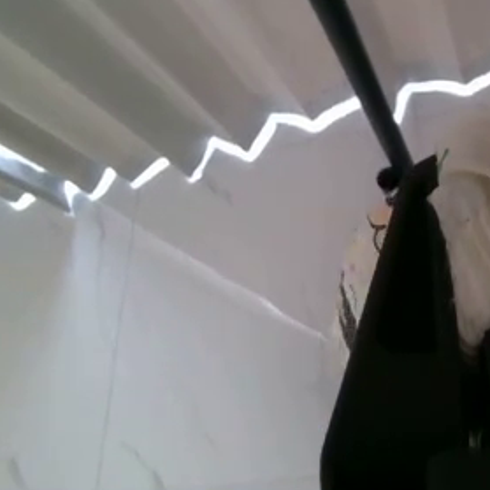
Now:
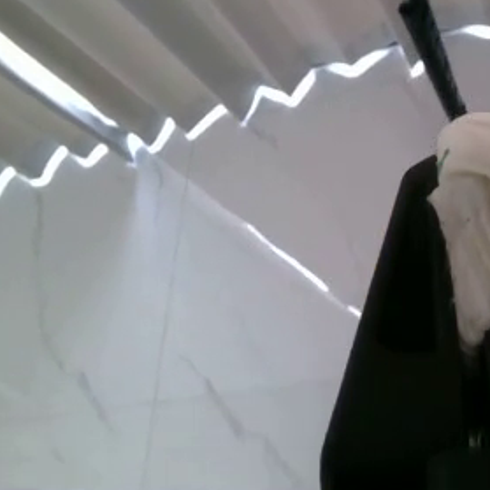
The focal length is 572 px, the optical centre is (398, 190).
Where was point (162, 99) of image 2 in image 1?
[99, 149]
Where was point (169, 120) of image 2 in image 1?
[109, 169]
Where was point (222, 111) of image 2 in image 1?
[166, 164]
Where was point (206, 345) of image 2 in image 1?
[150, 432]
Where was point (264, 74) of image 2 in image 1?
[216, 127]
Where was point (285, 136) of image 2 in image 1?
[241, 190]
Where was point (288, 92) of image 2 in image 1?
[245, 145]
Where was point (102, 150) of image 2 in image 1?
[32, 198]
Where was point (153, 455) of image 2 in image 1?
out of view
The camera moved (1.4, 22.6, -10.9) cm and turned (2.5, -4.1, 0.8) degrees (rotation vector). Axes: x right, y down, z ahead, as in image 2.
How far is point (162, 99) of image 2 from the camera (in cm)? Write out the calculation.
Same point in image 1: (99, 149)
Lens distortion: small
Without the rotation = (99, 149) rotated by (-2.5, 4.1, -0.8) degrees = (150, 179)
Parallax in y = 179 - 99 = 80 px
Pixels from centre = 179 - 190 = -11 px
Depth = (focal length × move down - pixels from centre × move ahead) / parallax = (572 × 22.6 - (-11) × (-10.9)) / 80 = (12927.2 - 119.9) / 80 = 12807.3 / 80 = 160.1 cm
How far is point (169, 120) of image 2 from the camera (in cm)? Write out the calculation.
Same point in image 1: (109, 169)
Lens distortion: small
Without the rotation = (109, 169) rotated by (-2.5, 4.1, -0.8) degrees = (159, 198)
Parallax in y = 198 - 120 = 78 px
Pixels from centre = 198 - 190 = 8 px
Depth = (focal length × move down - pixels from centre × move ahead) / parallax = (572 × 22.6 - 8 × (-10.9)) / 78 = (12927.2 - (-87.2)) / 78 = 13014.4 / 78 = 166.9 cm
